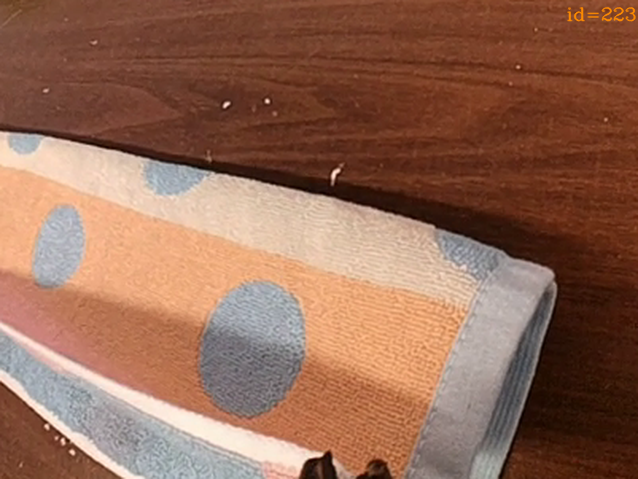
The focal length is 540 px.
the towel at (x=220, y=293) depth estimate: 196 mm
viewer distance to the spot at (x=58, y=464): 229 mm
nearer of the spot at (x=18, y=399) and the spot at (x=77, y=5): The spot at (x=18, y=399)
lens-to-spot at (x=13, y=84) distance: 333 mm
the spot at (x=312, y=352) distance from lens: 173 mm
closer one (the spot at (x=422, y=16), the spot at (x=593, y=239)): The spot at (x=593, y=239)
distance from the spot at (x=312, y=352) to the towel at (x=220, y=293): 45 mm
